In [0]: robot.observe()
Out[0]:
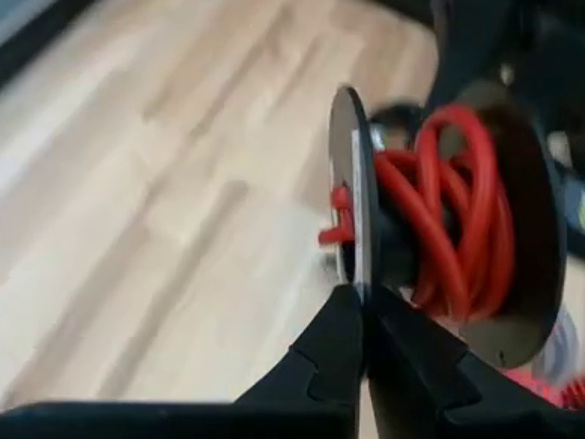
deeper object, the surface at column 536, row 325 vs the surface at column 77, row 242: surface at column 77, row 242
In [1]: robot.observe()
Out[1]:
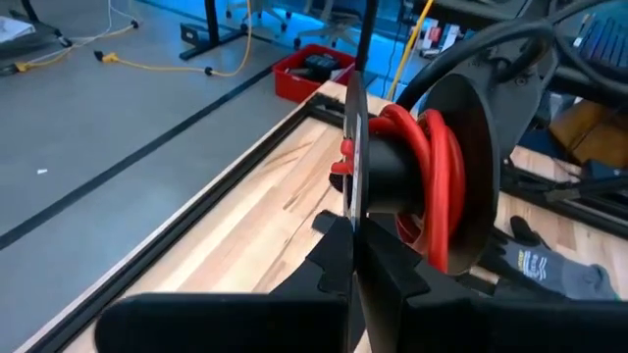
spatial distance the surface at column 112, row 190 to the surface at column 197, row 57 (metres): 1.561
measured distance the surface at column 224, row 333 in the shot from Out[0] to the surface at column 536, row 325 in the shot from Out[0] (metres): 0.245
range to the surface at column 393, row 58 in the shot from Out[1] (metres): 2.921
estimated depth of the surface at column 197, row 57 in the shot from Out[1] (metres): 2.683
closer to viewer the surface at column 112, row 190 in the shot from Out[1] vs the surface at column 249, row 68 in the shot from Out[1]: surface at column 112, row 190 in the shot from Out[1]
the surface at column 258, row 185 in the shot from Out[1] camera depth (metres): 0.573
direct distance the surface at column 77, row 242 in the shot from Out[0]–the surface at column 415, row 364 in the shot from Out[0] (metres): 0.313
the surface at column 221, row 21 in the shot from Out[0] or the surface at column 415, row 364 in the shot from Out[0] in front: surface at column 415, row 364 in the shot from Out[0]
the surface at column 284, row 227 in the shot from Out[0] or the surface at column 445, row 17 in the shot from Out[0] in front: surface at column 445, row 17 in the shot from Out[0]
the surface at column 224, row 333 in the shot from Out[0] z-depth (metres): 0.323
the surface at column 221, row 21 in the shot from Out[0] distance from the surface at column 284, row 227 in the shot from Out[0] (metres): 0.227
